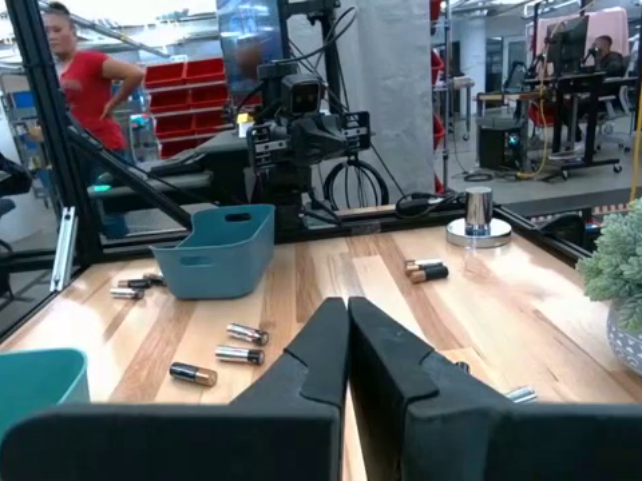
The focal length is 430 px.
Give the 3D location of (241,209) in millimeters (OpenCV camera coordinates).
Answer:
(-134, -53, 721)

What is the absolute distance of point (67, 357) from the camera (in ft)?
1.078

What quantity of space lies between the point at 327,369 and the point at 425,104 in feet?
8.198

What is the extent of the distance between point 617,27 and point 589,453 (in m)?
5.557

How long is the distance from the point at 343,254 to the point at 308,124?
22.1cm

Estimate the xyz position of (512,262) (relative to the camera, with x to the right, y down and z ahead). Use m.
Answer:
(0.262, 0.030, 0.601)

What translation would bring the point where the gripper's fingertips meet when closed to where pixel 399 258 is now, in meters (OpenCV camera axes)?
(0.110, 0.008, 0.545)

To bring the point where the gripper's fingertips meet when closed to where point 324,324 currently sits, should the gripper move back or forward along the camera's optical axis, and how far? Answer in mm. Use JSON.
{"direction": "back", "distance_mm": 23}

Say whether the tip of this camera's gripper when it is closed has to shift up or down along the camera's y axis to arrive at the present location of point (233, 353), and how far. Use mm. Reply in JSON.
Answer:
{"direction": "down", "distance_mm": 94}

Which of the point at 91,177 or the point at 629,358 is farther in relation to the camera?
the point at 91,177

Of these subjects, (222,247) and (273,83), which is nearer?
(222,247)

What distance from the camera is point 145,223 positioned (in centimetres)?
105.5

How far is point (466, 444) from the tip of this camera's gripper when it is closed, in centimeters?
6.8

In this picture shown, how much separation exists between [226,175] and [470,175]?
4.119 metres

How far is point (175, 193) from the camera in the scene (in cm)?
110.1

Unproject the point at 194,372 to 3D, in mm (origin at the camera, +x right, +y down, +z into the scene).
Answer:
(-120, 125, 402)

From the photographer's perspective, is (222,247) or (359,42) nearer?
(222,247)

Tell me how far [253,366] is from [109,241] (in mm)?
517

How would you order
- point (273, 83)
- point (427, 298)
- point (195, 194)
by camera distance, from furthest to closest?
point (195, 194), point (273, 83), point (427, 298)

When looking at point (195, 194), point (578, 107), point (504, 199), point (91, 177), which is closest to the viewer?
point (91, 177)

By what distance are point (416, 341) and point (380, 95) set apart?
7.902ft

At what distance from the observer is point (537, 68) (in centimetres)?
444.6

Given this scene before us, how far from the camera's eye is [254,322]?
1.656 feet

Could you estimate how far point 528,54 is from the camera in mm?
4591

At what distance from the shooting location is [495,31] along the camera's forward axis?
15.168 feet

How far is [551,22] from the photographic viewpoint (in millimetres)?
4474

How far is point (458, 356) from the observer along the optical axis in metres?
0.409
